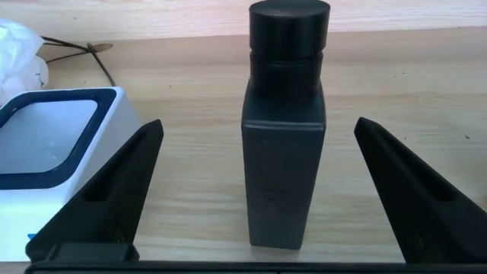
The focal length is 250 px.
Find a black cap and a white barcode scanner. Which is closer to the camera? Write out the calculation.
Black cap: pixel (288, 32), depth ≈ 8.1 cm
White barcode scanner: pixel (52, 148), depth ≈ 16.2 cm
Compare the depths: 8.1 < 16.2
Closer: black cap
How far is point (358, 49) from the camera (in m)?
0.393
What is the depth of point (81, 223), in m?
0.066
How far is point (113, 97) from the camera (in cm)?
19.4
